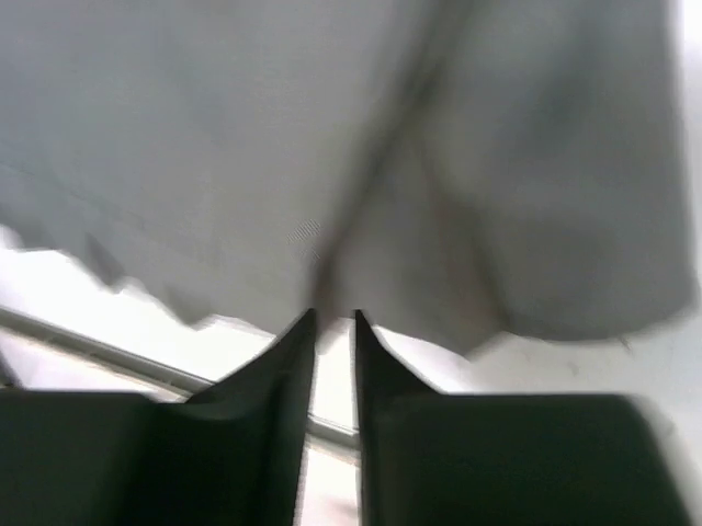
Q: Give me the depth of the spot at pixel x=281, y=382.
[a] 8.3 cm
[b] 15.4 cm
A: [a]
Q: From this vantage point, how far off is the spot at pixel x=231, y=148?
[a] 9.9 cm
[b] 4.9 cm
[c] 2.4 cm
[d] 20.1 cm
A: [d]
Q: Camera-to-spot at pixel x=684, y=147 range?
[a] 13.7 cm
[b] 42.7 cm
[c] 24.2 cm
[d] 75.4 cm
A: [a]
Q: Depth to the spot at pixel x=597, y=183, please.
[a] 10.3 cm
[b] 22.5 cm
[c] 15.2 cm
[d] 33.4 cm
A: [c]
